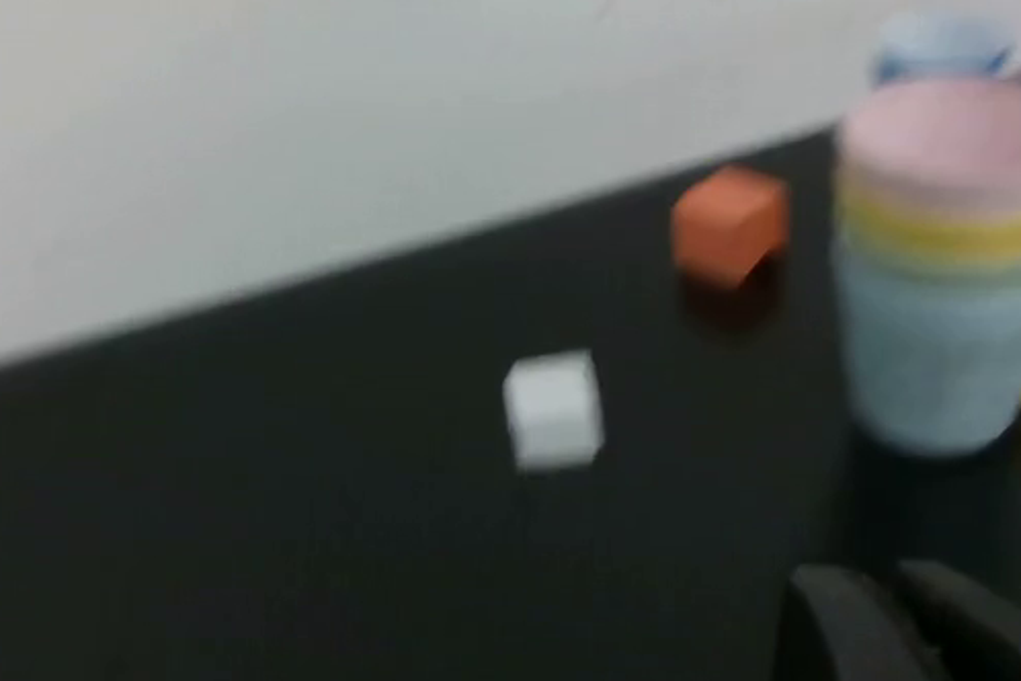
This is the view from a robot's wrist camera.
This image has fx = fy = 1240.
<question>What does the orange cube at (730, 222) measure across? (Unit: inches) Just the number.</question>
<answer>2.3</answer>
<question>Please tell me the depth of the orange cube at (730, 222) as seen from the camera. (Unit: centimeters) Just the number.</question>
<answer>60.5</answer>
